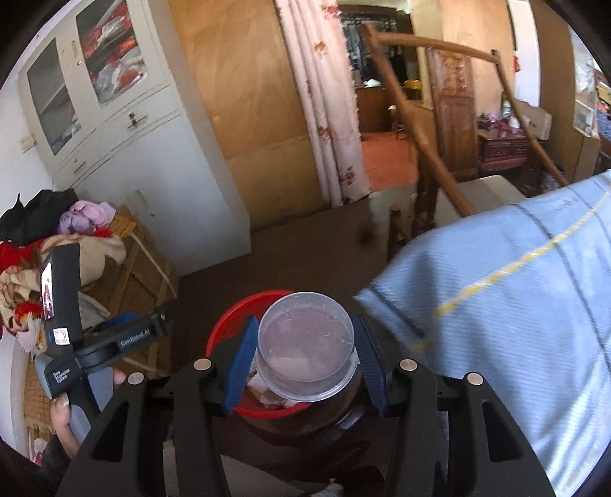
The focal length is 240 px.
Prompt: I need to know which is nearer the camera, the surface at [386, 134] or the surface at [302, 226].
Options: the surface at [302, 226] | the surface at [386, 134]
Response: the surface at [302, 226]

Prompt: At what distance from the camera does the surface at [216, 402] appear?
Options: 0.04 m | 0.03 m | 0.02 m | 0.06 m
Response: 0.06 m

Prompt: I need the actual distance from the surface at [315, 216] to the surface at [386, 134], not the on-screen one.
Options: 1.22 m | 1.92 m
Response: 1.92 m

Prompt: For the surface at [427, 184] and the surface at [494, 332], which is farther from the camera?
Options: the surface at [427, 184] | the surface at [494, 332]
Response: the surface at [427, 184]

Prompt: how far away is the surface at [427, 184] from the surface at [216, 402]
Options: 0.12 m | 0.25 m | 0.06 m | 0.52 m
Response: 0.52 m

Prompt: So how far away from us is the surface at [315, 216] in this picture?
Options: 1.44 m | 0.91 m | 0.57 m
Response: 1.44 m

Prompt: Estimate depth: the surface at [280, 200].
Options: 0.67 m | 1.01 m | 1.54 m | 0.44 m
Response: 1.54 m

